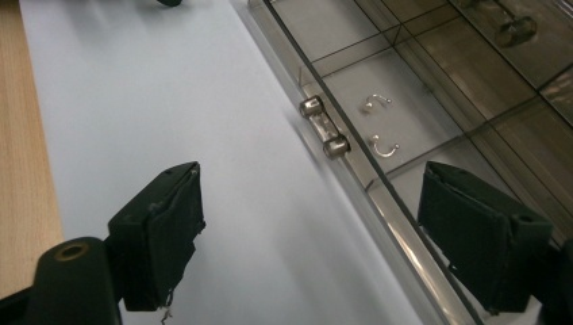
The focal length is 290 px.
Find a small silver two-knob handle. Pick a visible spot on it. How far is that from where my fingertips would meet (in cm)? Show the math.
Where the fingertips would meet: at (309, 179), depth: about 11.2 cm
Small silver two-knob handle: at (325, 126), depth: about 14.9 cm
Forward = object depth - fingertip depth = 14.9 - 11.2 = 3.7 cm
Right of the fingertips: about 1.1 cm
Down from the fingertips: about -2.4 cm
Straight-line distance = sqrt(forward^2 + right^2 + down^2) = sqrt(3.7^2 + 1.1^2 + (-2.4)^2) = 4.5 cm
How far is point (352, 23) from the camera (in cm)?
19.3
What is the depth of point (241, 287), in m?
0.136
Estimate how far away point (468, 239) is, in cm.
7.4
